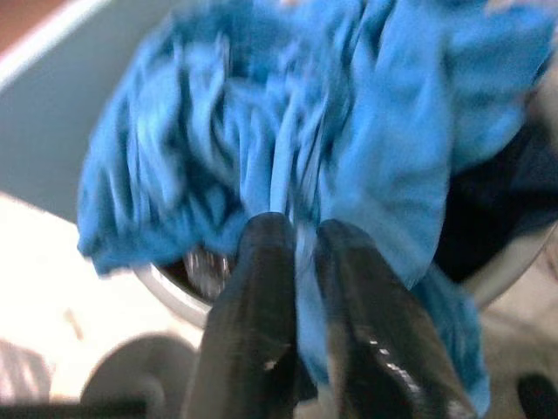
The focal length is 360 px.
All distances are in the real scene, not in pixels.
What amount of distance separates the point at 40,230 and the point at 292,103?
3.697 ft

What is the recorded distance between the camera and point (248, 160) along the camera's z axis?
159mm

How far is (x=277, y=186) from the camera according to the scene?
5.66 inches

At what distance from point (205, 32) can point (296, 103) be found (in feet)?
0.32

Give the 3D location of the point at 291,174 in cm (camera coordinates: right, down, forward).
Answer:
(0.4, -1.5, 14.6)

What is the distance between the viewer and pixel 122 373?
782 millimetres

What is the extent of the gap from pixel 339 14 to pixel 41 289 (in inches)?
41.44

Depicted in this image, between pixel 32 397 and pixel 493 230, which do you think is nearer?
pixel 493 230

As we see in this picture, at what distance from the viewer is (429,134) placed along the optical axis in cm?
14.8

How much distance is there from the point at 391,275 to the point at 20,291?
115.2 centimetres

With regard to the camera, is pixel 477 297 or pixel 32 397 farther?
pixel 32 397

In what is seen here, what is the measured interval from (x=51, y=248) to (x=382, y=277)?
1.14m

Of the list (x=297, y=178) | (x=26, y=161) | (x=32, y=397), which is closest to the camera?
(x=297, y=178)

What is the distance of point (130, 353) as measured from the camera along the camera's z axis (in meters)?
0.80

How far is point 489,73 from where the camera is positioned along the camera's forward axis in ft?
0.55

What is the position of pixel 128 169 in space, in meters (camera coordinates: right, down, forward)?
(-0.083, -0.022, 0.190)

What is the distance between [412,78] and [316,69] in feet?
0.14

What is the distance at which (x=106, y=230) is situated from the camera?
0.667 feet

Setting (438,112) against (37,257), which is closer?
(438,112)

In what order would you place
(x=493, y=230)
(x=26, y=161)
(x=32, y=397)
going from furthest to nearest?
(x=32, y=397), (x=26, y=161), (x=493, y=230)

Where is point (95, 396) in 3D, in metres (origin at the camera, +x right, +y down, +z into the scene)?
(-0.403, 0.398, 0.761)

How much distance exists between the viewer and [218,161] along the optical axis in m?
0.17

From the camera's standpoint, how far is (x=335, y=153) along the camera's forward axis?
0.15 meters
